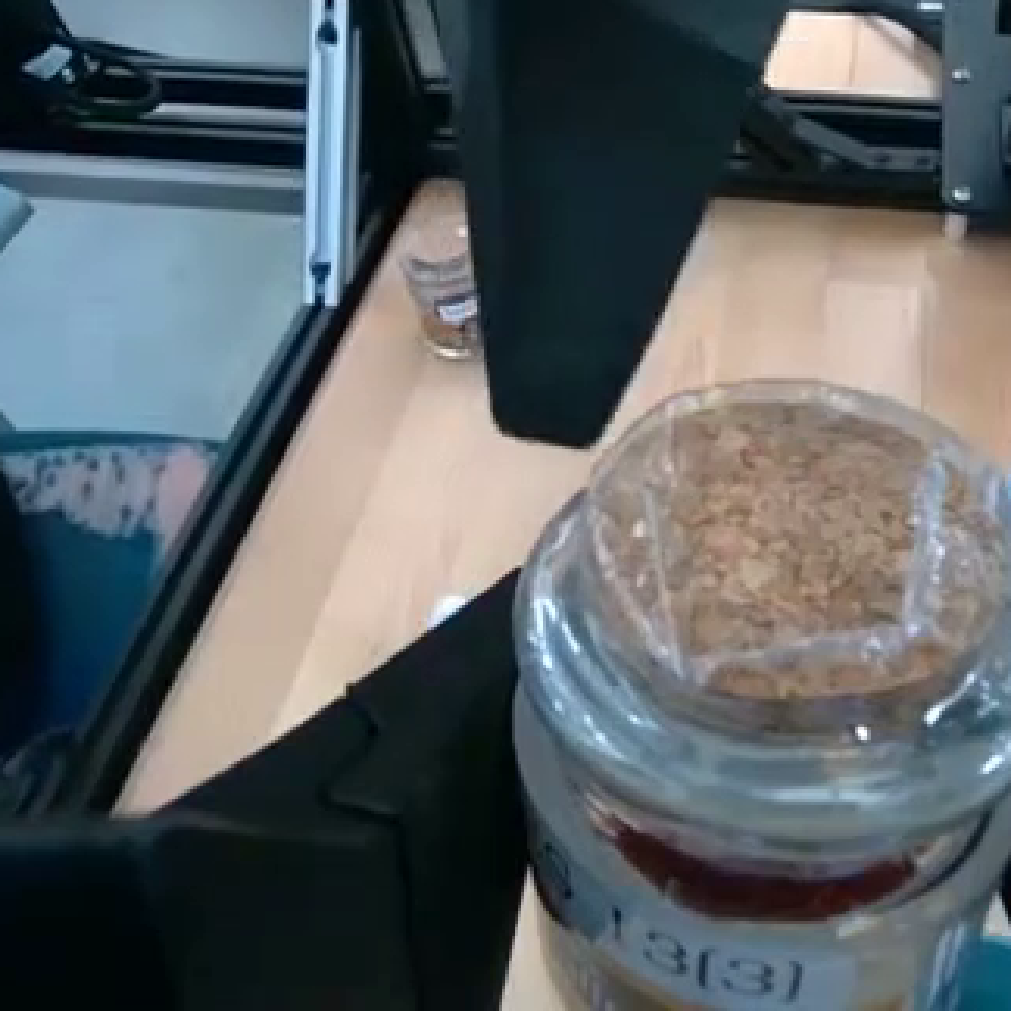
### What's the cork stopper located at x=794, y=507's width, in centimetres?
It measures about 2.8 cm.

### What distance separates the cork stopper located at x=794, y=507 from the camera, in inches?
I'd estimate 2.9 in.

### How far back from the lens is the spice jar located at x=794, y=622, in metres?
Depth: 0.064 m.

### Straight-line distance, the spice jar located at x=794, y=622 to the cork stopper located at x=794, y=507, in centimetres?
Just about 1.2 cm.

